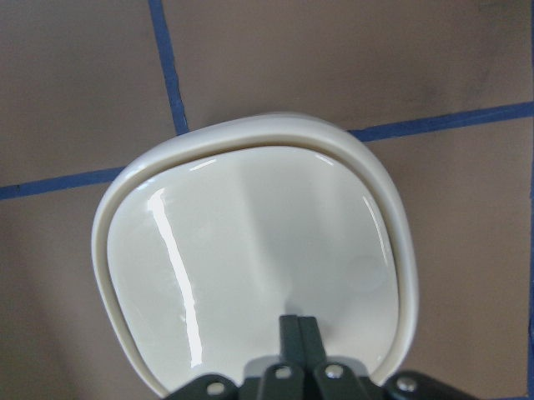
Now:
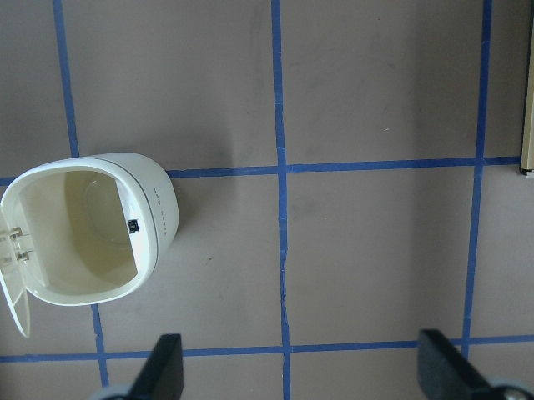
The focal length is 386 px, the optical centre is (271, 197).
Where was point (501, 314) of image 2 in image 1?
out of view
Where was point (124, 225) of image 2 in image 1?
hidden
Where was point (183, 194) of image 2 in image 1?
hidden
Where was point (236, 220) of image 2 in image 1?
[455, 205]
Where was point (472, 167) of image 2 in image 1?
out of view
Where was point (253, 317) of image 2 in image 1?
[480, 357]
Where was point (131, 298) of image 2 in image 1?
hidden
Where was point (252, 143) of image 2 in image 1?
[487, 65]
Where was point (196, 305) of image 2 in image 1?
hidden
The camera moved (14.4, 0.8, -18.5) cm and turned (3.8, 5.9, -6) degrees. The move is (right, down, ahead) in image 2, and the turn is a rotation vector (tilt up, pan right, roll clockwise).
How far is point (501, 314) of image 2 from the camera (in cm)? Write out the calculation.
In image 1: out of view, so can't triangulate
Depth: about 49.9 cm
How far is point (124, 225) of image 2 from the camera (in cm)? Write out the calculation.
In image 1: hidden, so can't triangulate
Depth: about 46.5 cm
